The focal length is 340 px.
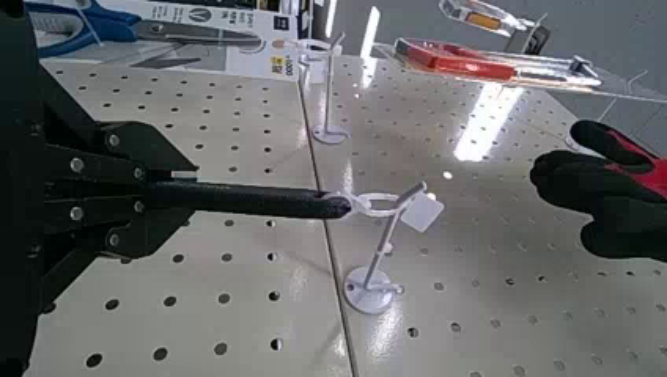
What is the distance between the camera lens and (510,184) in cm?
33.8

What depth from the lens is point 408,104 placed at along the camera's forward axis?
42.4cm

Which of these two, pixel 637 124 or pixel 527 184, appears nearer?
pixel 527 184

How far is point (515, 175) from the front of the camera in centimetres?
35.2

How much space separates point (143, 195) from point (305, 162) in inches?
7.49

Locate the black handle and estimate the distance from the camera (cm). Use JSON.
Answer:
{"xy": [252, 198], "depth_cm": 12.1}

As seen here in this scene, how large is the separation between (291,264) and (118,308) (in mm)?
98

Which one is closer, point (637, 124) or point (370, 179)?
point (370, 179)

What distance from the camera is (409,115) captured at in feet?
1.328

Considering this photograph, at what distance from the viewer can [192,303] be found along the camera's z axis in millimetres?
191

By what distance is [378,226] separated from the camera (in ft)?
0.858

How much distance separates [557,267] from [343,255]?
0.173m

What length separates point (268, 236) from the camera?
0.235m

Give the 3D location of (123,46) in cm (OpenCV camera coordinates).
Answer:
(-14.5, -9.9, 23.1)

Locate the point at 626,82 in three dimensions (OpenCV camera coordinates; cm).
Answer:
(30.7, -11.5, 35.5)

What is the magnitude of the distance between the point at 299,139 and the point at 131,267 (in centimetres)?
18.2

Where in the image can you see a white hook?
(378, 204)

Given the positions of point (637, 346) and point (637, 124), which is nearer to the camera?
point (637, 346)

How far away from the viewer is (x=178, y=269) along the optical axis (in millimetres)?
205
